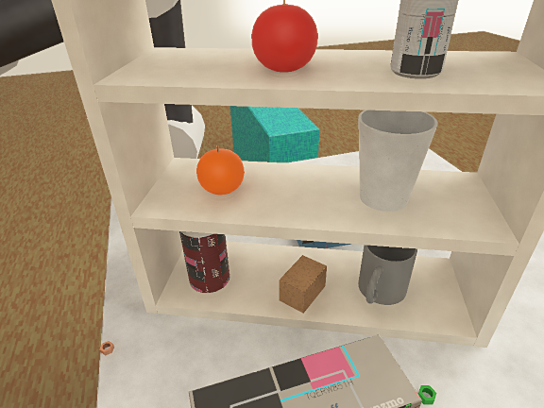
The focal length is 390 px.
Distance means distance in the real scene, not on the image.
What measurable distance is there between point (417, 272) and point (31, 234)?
1881 millimetres

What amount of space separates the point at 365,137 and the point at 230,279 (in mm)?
326

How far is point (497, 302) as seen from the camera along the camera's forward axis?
49.5 cm

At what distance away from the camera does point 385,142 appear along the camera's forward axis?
436 mm

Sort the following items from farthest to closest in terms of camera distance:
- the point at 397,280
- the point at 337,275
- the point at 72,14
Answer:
1. the point at 337,275
2. the point at 397,280
3. the point at 72,14

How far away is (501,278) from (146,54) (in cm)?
52.9

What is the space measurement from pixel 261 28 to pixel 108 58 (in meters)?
0.174

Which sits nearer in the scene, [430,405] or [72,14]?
[72,14]

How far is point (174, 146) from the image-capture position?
0.700 metres

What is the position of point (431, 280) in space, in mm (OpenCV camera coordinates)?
(257, 124, 627)

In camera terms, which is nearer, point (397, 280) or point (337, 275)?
point (397, 280)

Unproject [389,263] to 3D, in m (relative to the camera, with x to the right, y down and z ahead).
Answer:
(0.164, 0.082, 0.541)

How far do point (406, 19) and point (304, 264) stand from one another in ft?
1.179

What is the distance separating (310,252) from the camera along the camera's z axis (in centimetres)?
68.8

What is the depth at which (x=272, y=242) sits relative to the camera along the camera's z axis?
742mm

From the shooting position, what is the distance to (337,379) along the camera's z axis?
0.307 m

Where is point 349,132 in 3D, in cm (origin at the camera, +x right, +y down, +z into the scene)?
(55.8, -51.0, 279.0)

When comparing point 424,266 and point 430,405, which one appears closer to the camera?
point 430,405

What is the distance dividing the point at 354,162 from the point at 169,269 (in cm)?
56.1

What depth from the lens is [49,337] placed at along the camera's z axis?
1390 mm

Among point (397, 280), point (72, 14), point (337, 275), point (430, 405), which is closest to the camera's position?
point (72, 14)

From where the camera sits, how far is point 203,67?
1.472 feet

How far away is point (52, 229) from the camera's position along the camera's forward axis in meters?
1.920
